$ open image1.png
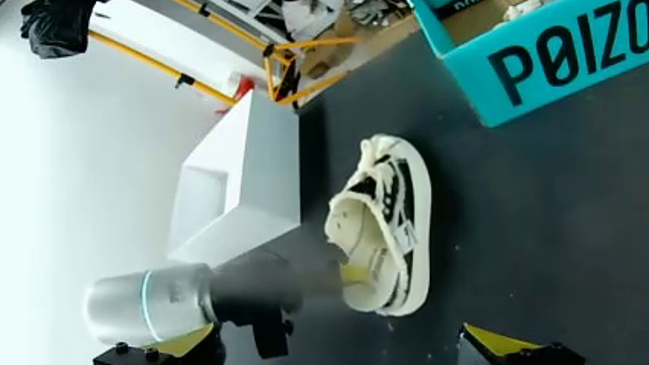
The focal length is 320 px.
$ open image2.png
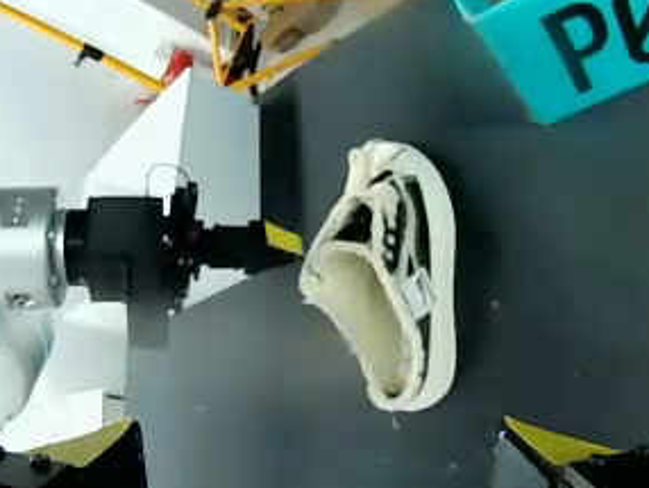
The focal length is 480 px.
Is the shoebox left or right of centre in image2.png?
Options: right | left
right
